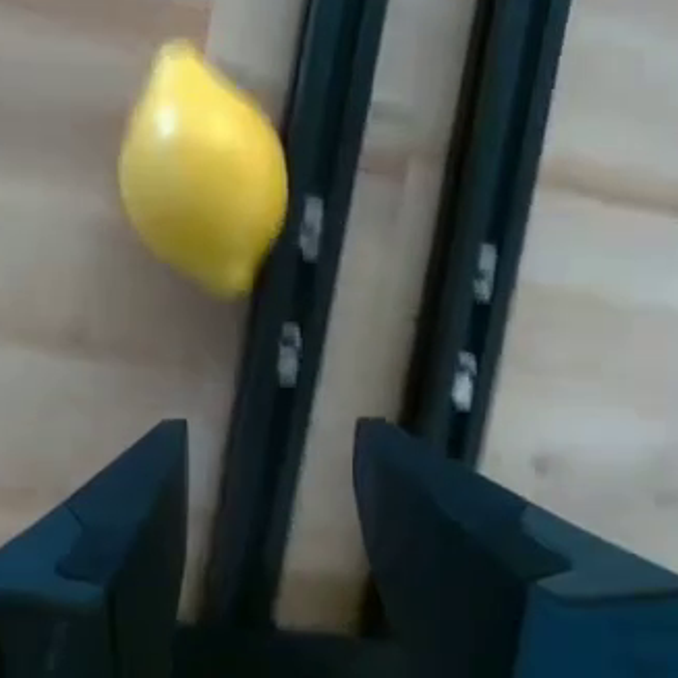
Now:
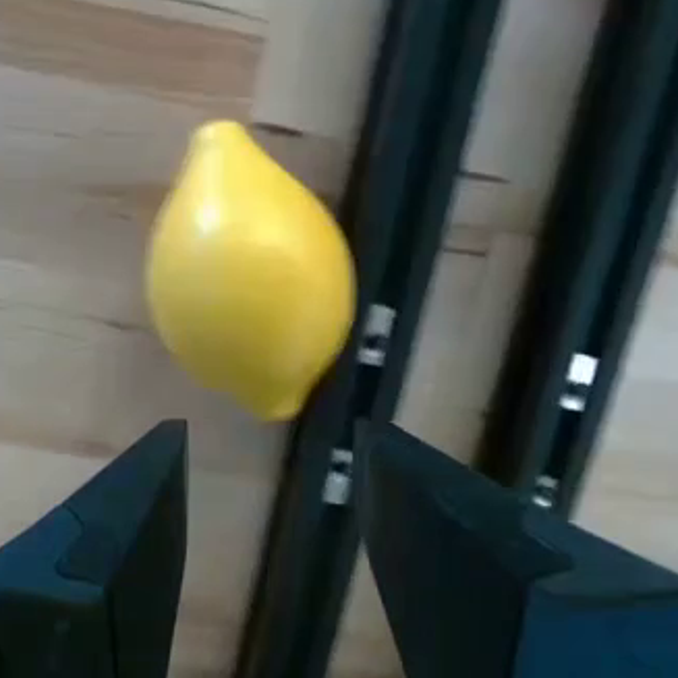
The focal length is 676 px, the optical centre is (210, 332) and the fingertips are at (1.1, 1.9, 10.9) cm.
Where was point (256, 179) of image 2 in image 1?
[205, 88]
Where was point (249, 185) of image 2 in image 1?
[200, 93]
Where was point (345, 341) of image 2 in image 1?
[286, 236]
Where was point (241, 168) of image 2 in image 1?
[193, 79]
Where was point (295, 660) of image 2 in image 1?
[254, 546]
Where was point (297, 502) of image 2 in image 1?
[254, 382]
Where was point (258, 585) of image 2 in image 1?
[224, 467]
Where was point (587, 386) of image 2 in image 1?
[490, 278]
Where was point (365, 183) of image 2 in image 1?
[296, 103]
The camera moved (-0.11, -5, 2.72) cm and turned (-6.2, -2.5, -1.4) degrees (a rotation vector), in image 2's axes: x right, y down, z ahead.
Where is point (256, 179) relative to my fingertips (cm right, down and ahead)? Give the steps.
Match in image 1: (205, 88)
Lens distortion: small
Without the rotation = (205, 88) rotated by (6.2, 2.5, 1.4) degrees = (242, 2)
Parallax in y = 2 - 179 = -177 px
Pixels from centre = 2 - 332 = -330 px
Depth = (focal length · move down - pixels from centre · move ahead) / parallax = (676 · (-5) - (-330) · 2.72) / (-177) = (-3380 - (-897.6)) / (-177) = -2482.4 / (-177) = 14.0 cm
Right of the camera = (x - centre x) · depth / focal length = (256 - 210) · 14.0 / 676 = 1.0 cm
Down from the camera = (y - centre y) · depth / focal length = (179 - 332) · 14.0 / 676 = -3.2 cm
Offset = (right, down, depth) - fingertips = (1.0, -3.2, 14.0) - (1.1, 1.9, 10.9) = (-0.1, -5.1, 3.1) cm
Is that point where the fingertips would close? no
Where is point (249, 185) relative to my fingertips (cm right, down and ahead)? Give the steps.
Match in image 1: (200, 93)
Lens distortion: small
Without the rotation = (200, 93) rotated by (6.2, 2.5, 1.4) degrees = (237, 7)
Parallax in y = 7 - 185 = -178 px
Pixels from centre = 7 - 332 = -325 px
Depth = (focal length · move down - pixels from centre · move ahead) / parallax = (676 · (-5) - (-325) · 2.72) / (-178) = (-3380 - (-884)) / (-178) = -2496 / (-178) = 14.0 cm
Right of the camera = (x - centre x) · depth / focal length = (249 - 210) · 14.0 / 676 = 0.8 cm
Down from the camera = (y - centre y) · depth / focal length = (185 - 332) · 14.0 / 676 = -3.0 cm
Offset = (right, down, depth) - fingertips = (0.8, -3.0, 14.0) - (1.1, 1.9, 10.9) = (-0.3, -4.9, 3.1) cm
Is that point where the fingertips would close? no
